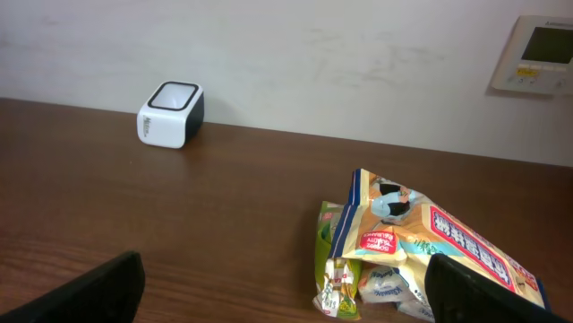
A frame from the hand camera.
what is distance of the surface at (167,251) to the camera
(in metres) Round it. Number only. 0.32
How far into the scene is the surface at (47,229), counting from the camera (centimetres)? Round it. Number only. 33
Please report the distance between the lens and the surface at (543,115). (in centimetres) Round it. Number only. 57
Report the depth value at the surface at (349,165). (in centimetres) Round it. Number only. 53
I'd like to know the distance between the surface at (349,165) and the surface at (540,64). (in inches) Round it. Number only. 15
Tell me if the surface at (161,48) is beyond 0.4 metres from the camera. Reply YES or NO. YES
